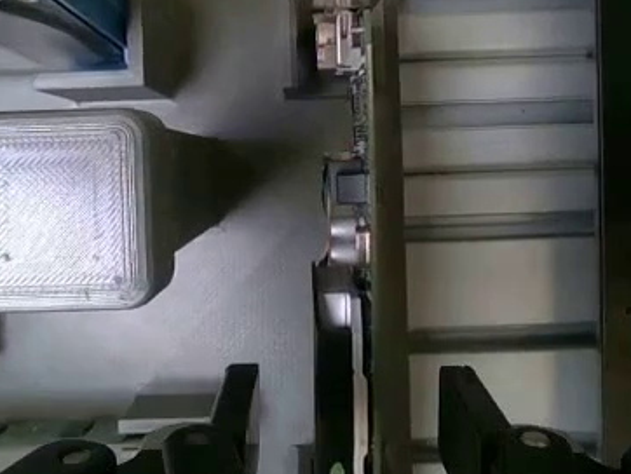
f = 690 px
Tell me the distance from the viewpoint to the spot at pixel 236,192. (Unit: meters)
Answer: 0.233 metres.
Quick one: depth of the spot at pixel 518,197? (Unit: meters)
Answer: 0.240 metres.
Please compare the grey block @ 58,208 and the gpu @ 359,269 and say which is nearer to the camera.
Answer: The grey block.
